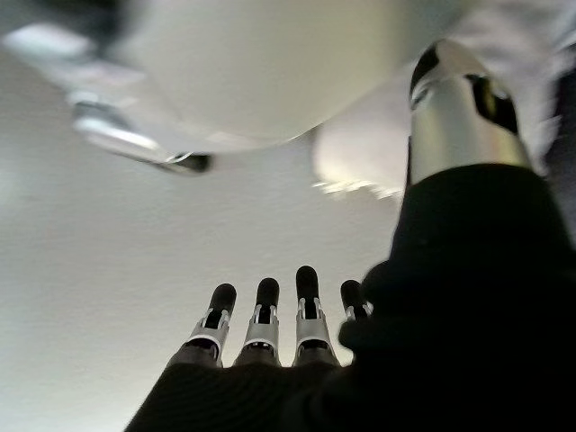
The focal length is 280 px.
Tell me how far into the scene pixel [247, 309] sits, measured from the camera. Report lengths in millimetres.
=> 570 millimeters
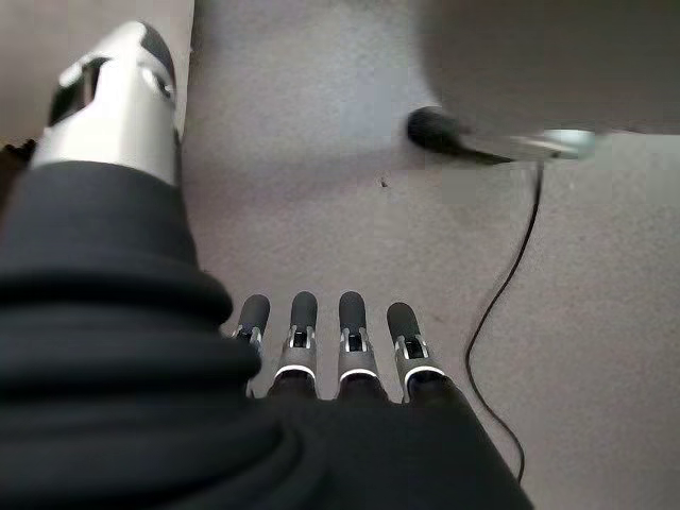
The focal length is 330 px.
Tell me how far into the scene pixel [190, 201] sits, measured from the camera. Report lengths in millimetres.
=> 584 millimeters
